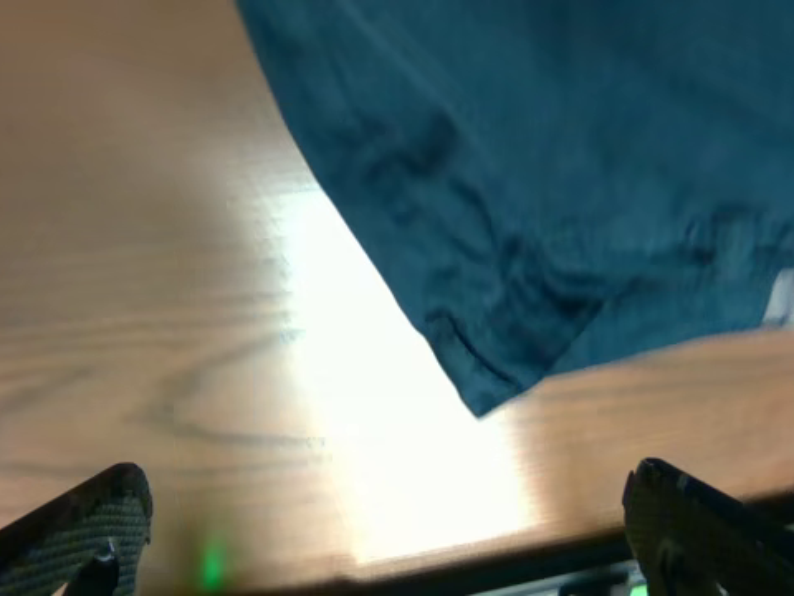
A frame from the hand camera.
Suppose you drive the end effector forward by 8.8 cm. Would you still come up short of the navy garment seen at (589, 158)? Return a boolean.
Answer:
True
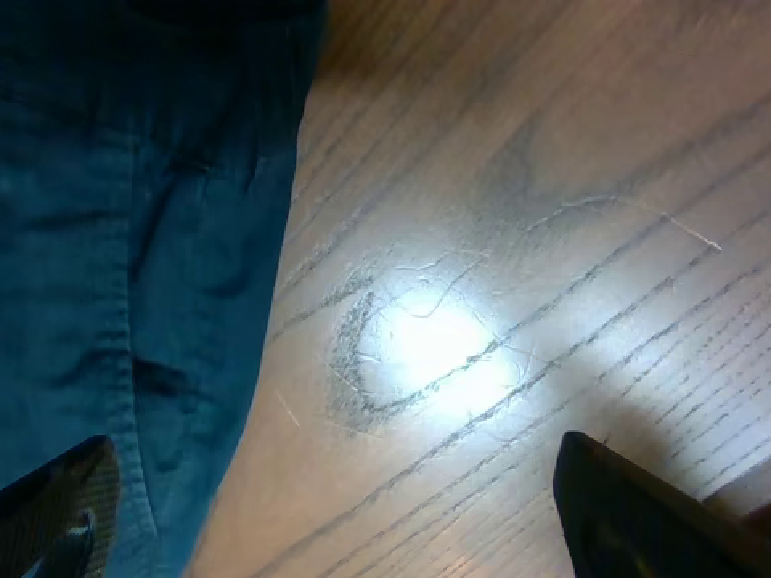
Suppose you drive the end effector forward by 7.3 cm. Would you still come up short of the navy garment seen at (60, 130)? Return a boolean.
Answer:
True
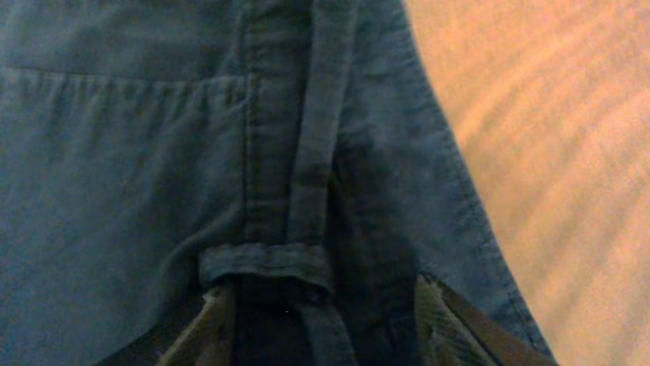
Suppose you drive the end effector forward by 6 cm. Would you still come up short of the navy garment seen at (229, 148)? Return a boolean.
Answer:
False
